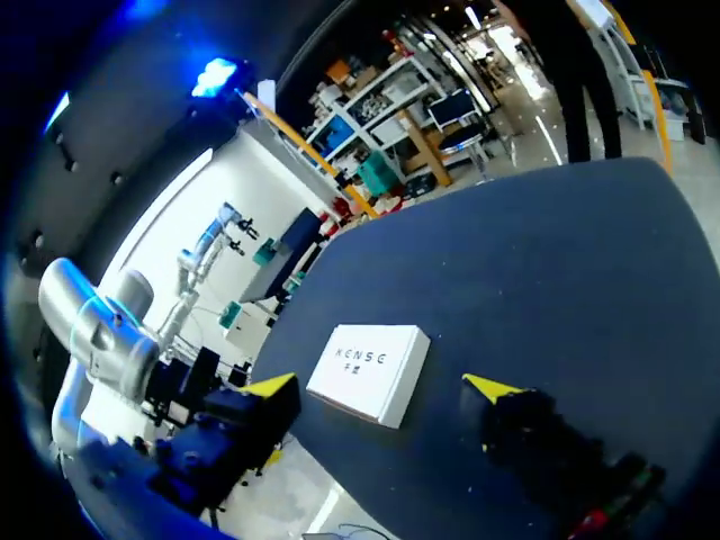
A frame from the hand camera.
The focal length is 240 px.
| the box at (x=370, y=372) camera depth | 33.5 cm |
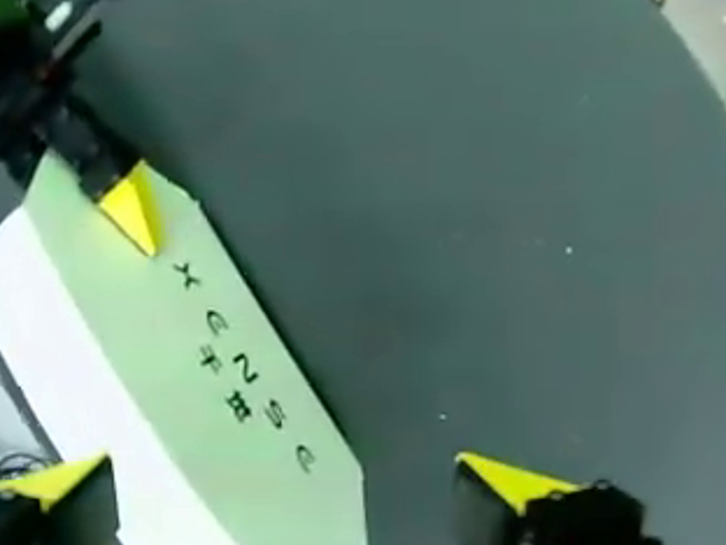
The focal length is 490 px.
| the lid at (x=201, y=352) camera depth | 20.7 cm |
